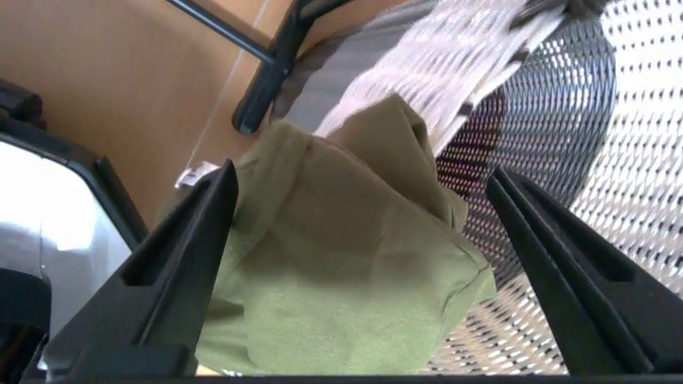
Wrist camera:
Relative to the camera, the surface at x=209, y=136 sits at a depth of 548 mm.
The surface at x=434, y=143 lies at roughly 170 mm from the camera.
From the surface at x=525, y=83 to the surface at x=209, y=136 it is 494 mm.
Measured from the camera, the surface at x=200, y=27 is 495 mm away.
The z-distance from the camera to the surface at x=274, y=339 is 140 mm.
